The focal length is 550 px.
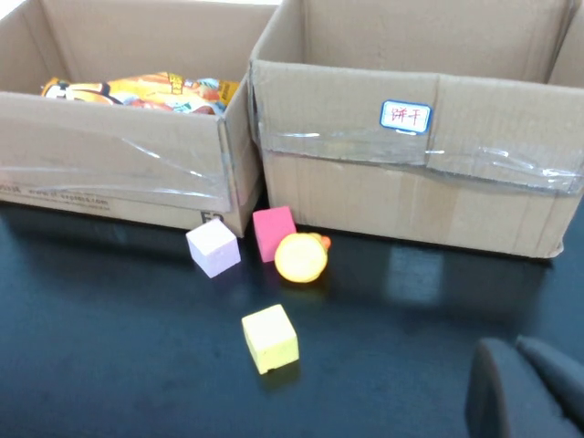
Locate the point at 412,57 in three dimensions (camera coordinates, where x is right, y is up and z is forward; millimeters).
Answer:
(135, 191, 613)

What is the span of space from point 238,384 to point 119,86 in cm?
36.2

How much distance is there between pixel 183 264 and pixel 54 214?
16.2cm

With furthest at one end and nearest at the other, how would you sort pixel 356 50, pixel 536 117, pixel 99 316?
pixel 356 50 > pixel 99 316 > pixel 536 117

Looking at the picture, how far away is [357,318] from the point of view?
49.4 centimetres

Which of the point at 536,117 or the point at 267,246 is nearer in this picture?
the point at 536,117

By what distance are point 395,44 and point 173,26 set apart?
0.855 feet

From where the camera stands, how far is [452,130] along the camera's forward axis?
438 millimetres

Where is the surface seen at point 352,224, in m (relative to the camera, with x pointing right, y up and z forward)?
(0.063, 0.007, 0.559)

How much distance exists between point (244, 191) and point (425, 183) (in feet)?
0.567

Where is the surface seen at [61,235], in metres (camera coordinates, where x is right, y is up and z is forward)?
(-0.234, -0.005, 0.571)

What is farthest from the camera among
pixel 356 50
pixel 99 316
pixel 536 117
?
pixel 356 50

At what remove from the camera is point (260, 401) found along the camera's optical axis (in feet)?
1.449

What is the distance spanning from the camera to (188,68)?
2.284 ft

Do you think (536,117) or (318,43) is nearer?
(536,117)

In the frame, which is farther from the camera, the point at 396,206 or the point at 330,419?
the point at 396,206

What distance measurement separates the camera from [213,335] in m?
0.486

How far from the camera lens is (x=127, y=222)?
0.583 metres

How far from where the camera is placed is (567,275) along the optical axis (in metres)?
0.522

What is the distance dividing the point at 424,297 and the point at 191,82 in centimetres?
34.5

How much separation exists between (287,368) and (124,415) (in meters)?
0.134

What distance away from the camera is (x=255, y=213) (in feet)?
1.785

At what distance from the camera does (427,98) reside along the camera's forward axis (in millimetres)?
423
